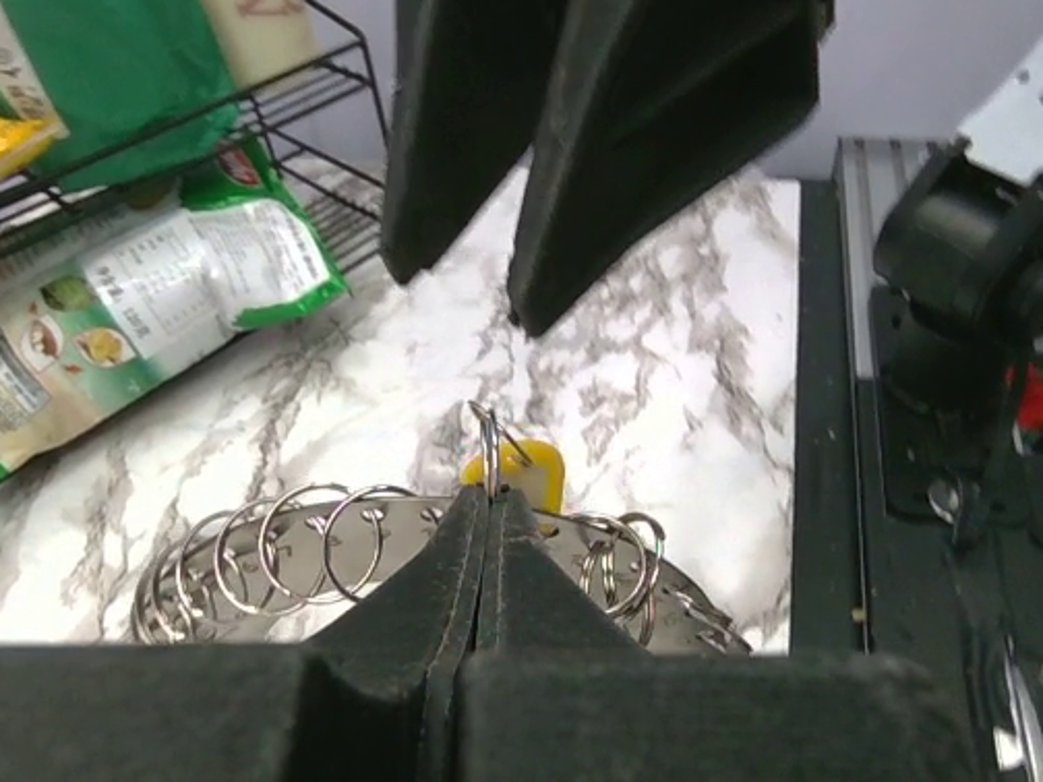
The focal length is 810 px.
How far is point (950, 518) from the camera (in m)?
0.420
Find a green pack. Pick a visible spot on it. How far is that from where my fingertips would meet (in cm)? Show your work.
Where the fingertips would meet: pixel (494, 507), depth ≈ 14.9 cm
Green pack: pixel (52, 338), depth ≈ 46.2 cm
Forward = object depth - fingertip depth = 46.2 - 14.9 = 31.3 cm
Right of the fingertips ≈ -26.7 cm
Down from the fingertips ≈ -5.7 cm
Total distance = sqrt(forward^2 + right^2 + down^2) = sqrt(31.3^2 + (-26.7)^2 + (-5.7)^2) = 41.5 cm
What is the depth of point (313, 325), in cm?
59.0
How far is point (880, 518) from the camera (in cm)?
43.2
